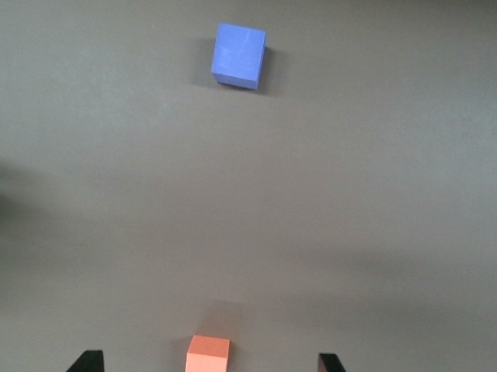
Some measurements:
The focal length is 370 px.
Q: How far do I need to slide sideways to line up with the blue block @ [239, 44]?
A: right: 1.5 centimeters
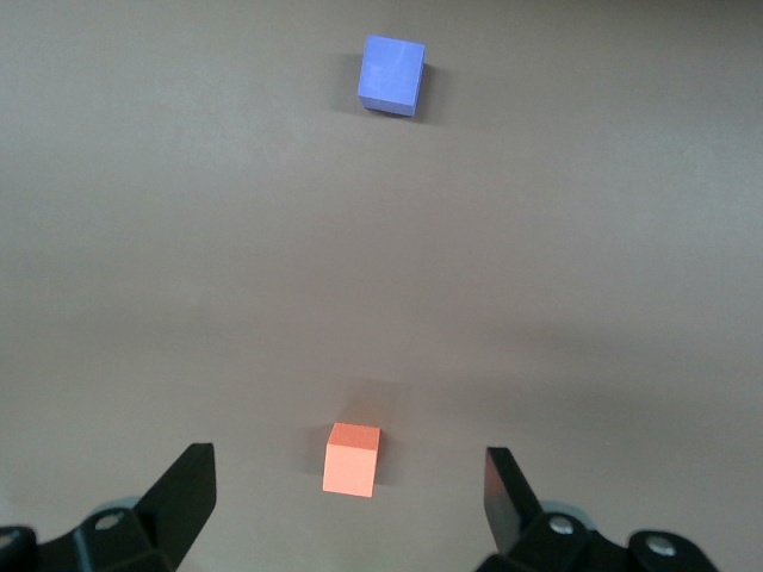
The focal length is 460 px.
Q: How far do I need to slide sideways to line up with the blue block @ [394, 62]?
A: right: 2.4 centimeters
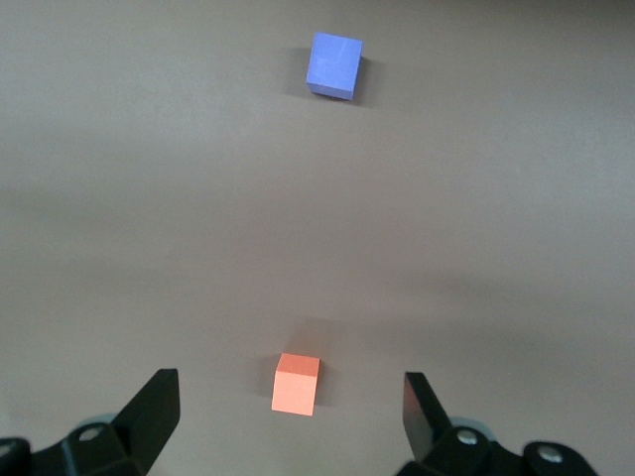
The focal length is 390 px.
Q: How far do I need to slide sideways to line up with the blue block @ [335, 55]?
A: right: 3.3 centimeters
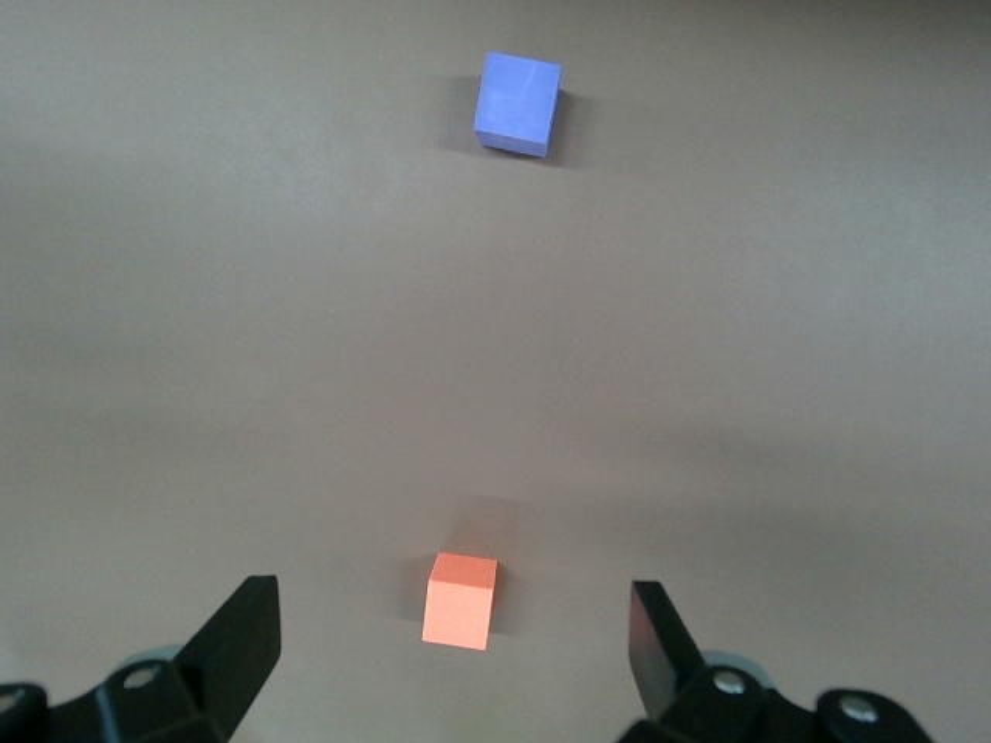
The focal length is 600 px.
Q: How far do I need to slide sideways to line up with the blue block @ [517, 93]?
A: right: 2.8 centimeters
